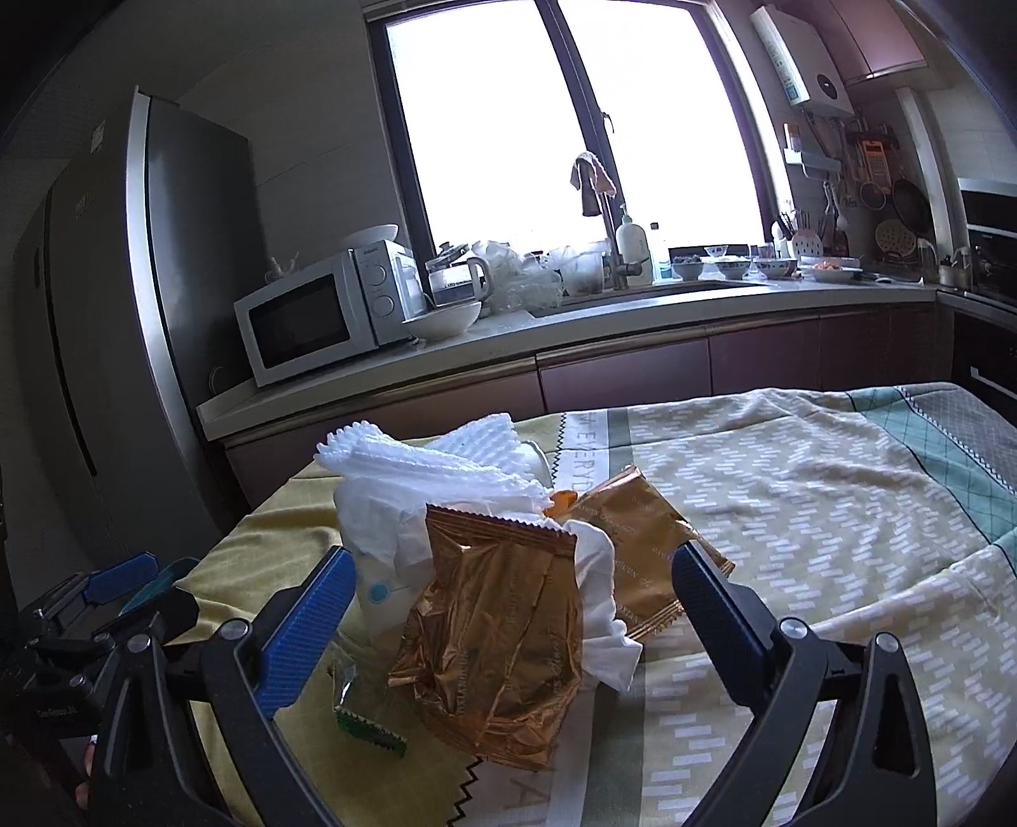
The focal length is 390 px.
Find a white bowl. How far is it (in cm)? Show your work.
Position in the image: (443, 322)
Edges: (409, 334), (480, 311)
Apparent size = √((480 - 409)² + (334 - 311)²) = 75 px
True size ≈ 16.1 cm
Depth = focal length · true size / apparent size = 390 · 16.1 / 75 = 83.7 cm
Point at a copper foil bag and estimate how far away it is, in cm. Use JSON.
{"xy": [489, 664], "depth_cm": 13.0}
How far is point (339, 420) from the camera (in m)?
0.700
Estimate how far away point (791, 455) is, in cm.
27.5
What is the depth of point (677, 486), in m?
0.289
